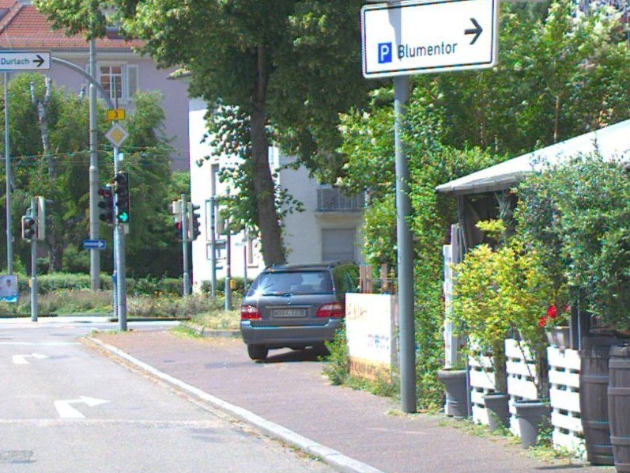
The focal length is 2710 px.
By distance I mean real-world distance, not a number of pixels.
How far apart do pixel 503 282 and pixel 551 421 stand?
7.69 ft

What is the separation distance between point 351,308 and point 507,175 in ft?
54.0

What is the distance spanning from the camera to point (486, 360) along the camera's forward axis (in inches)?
930

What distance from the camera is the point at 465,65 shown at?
85.7ft

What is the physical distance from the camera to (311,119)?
55204 millimetres

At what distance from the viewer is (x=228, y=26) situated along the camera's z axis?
49.5 m

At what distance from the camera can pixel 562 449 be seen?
21450 millimetres

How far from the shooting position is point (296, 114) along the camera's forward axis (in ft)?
177

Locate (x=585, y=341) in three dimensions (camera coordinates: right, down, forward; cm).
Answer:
(209, 80, 2087)

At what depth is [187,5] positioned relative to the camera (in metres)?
49.4

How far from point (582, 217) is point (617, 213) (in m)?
2.12

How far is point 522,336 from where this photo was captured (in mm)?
23432

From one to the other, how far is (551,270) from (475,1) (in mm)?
5451

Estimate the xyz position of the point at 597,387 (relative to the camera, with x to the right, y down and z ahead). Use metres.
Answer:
(2.17, 1.15, 20.81)

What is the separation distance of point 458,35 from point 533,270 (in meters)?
5.03

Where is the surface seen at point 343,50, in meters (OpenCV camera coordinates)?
(0.54, -3.48, 51.11)

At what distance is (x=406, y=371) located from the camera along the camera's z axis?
30.7 metres

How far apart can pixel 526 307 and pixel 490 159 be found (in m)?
4.82
